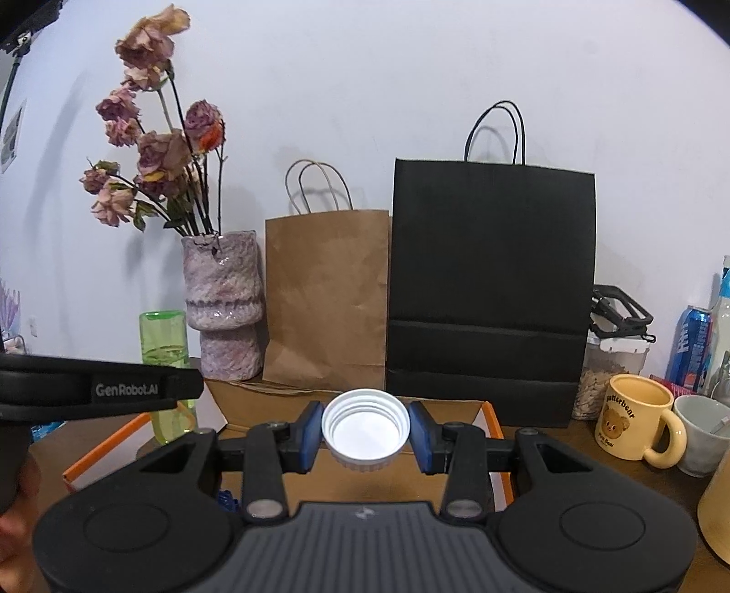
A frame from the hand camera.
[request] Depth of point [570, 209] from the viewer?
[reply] 0.328 metres.
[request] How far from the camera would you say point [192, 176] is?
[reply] It's 0.443 metres away.
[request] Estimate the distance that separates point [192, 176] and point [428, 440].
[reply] Roughly 0.527 metres in a straight line.
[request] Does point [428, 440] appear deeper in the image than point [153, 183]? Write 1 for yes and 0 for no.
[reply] 0
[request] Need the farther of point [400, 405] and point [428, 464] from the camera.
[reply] Point [400, 405], it's more distant.
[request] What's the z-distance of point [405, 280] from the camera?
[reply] Looks like 0.407 metres.
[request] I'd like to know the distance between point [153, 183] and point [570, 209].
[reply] My estimate is 0.533 metres.
